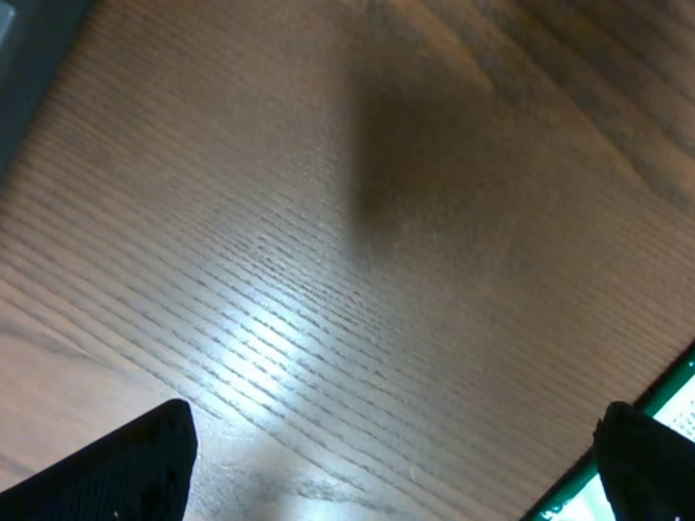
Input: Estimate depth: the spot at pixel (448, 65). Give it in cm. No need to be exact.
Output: 18 centimetres
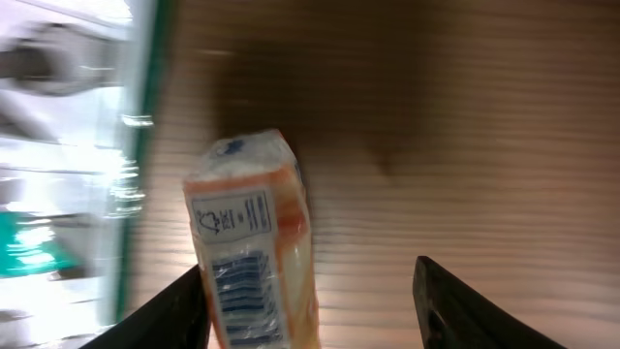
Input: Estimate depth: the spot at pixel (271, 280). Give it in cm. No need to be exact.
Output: 8 centimetres
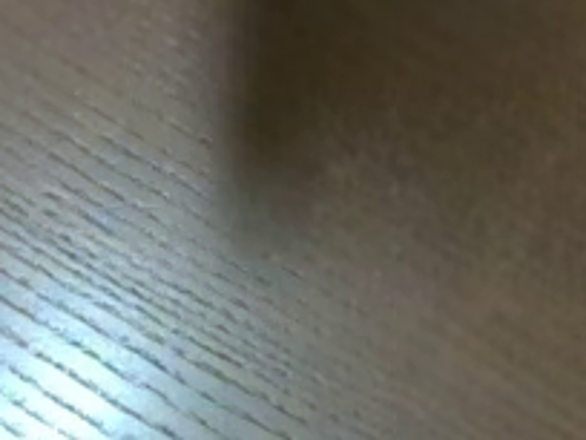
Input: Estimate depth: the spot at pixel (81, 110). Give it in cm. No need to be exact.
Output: 20 centimetres
